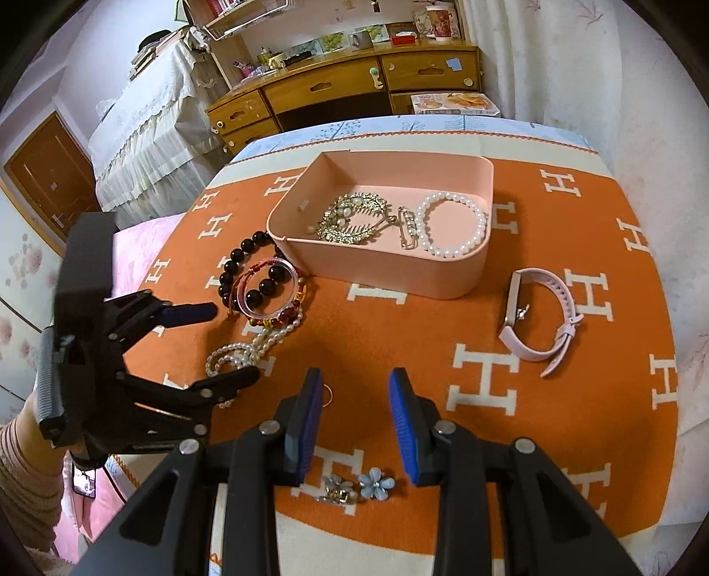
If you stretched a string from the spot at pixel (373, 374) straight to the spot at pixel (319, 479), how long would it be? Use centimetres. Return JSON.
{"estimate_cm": 8.1}
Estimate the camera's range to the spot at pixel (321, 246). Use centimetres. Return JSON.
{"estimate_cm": 18.8}
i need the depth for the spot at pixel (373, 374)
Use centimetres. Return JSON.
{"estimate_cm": 17.9}
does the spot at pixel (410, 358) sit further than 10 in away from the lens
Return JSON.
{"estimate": false}
